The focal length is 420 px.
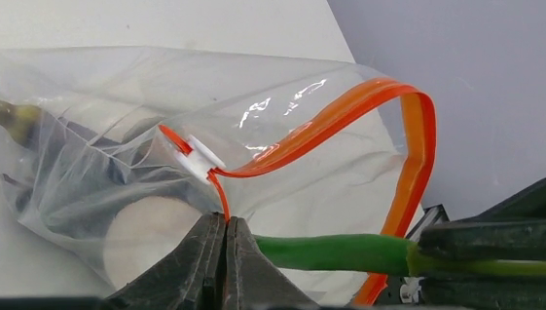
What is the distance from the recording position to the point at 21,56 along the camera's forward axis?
1.076 ft

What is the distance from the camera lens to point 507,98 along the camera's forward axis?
0.657 metres

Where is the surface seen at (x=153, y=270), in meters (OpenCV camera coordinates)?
(-0.026, 0.025, 0.090)

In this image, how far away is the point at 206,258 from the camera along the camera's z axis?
0.098 m

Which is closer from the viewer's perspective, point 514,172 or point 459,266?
point 459,266

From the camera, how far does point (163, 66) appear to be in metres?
0.421

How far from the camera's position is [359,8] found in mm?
720

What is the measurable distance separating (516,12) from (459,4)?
0.074 metres

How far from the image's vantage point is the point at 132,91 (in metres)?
0.380

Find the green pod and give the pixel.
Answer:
(329, 253)

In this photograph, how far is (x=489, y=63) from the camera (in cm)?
65.3

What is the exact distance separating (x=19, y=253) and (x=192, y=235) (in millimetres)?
233

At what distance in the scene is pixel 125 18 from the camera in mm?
414

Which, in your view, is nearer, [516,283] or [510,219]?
[516,283]

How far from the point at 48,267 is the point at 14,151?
3.49 inches

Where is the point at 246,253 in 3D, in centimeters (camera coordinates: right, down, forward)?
(-0.7, 2.4, 10.1)

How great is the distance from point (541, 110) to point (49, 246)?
661 millimetres

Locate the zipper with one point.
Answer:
(348, 110)

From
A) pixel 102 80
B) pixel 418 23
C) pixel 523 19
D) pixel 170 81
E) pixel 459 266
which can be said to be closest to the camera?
pixel 459 266
